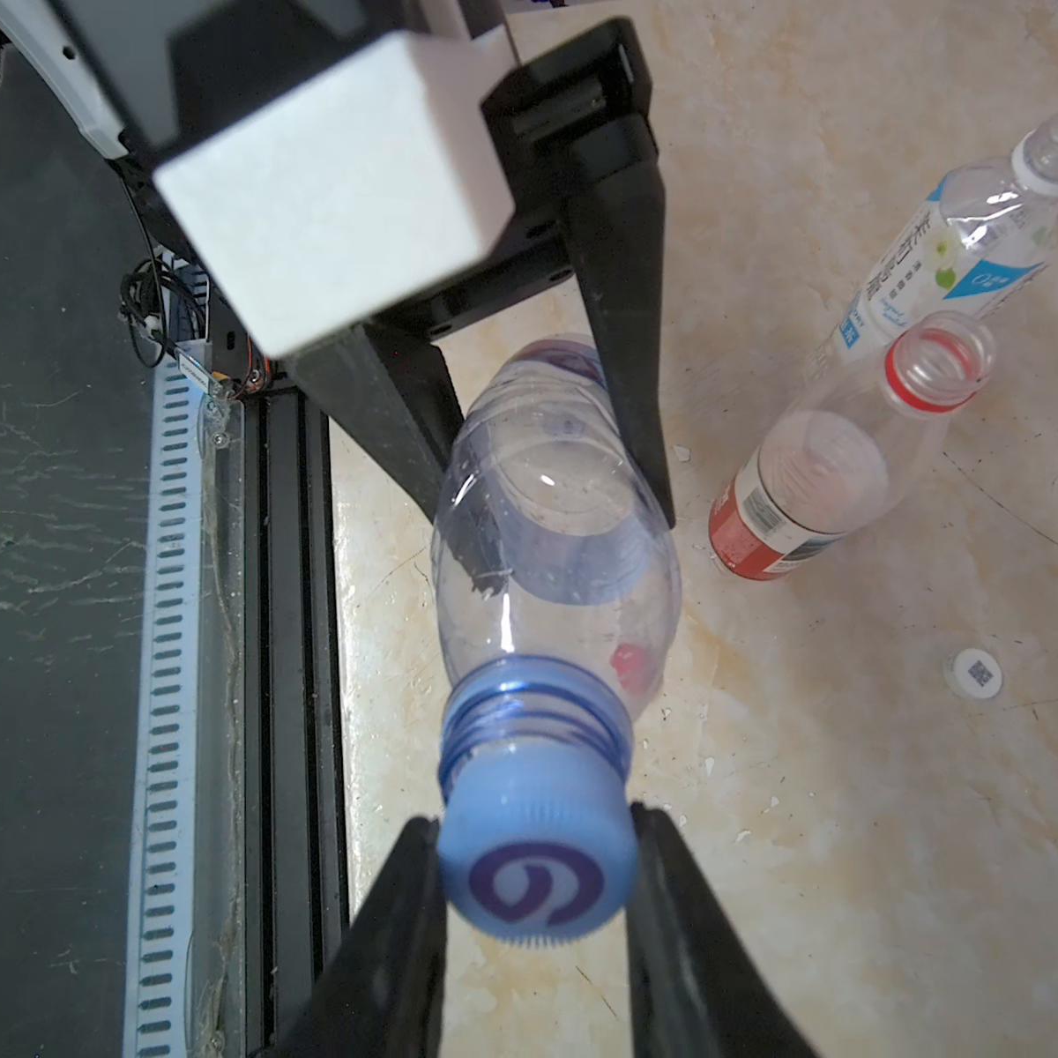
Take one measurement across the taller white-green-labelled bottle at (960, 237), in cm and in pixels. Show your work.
Actual size ≈ 5.9 cm
Opposite edges: (921, 207), (1022, 285)
Size in pixels = √((1022 − 921)² + (285 − 207)²) = 128 px
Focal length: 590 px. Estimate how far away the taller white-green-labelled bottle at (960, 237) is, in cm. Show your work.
Distance = focal length × actual size ÷ size in pixels = 590 × 5.9 ÷ 128 = 27.2 cm
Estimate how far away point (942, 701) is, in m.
0.384
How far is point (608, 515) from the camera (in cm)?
12.4
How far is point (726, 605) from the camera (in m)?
0.404
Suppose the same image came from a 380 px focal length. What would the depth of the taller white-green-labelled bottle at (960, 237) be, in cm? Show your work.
Distance = focal length × actual size ÷ size in pixels = 380 × 5.9 ÷ 128 = 17.5 cm
